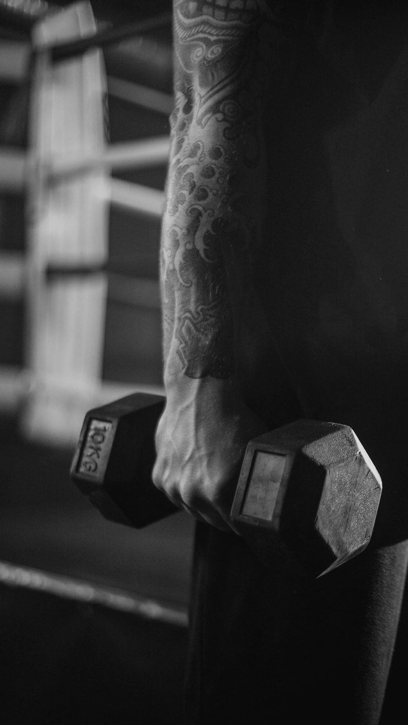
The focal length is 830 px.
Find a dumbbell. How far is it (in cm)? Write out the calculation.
Position in the image: (271, 493)
Opposite edges: (75, 452), (376, 513)
Span in pixels = √((376 − 75)² + (513 − 452)²) = 307 px
Actual span ≈ 25.5 cm
Depth = focal length × actual span ÷ span in pixels = 830 × 25.5 ÷ 307 = 68.9 cm
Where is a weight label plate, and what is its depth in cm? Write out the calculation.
Position in the image: (264, 486)
Opposite edges: (255, 518), (271, 453)
Span in pixels = √((271 − 255)² + (518 − 453)²) = 67 px
Actual span ≈ 5.4 cm
Depth = focal length × actual span ÷ span in pixels = 830 × 5.4 ÷ 67 = 66.9 cm
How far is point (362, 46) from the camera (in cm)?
74.7
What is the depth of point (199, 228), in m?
0.731
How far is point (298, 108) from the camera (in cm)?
75.2
